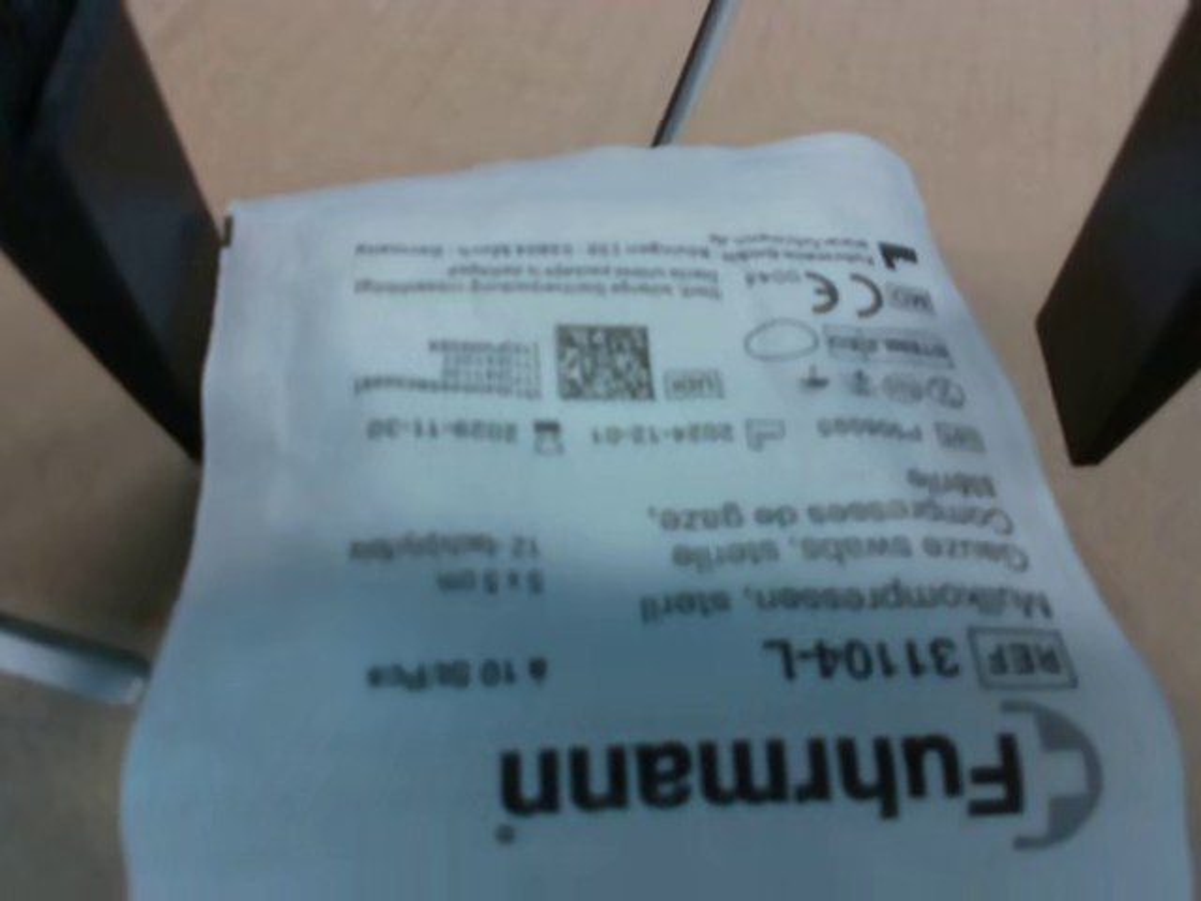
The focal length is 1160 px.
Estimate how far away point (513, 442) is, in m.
0.09
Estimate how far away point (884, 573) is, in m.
0.09
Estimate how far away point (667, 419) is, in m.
0.10
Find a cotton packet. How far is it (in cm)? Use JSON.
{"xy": [620, 565], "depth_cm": 8.6}
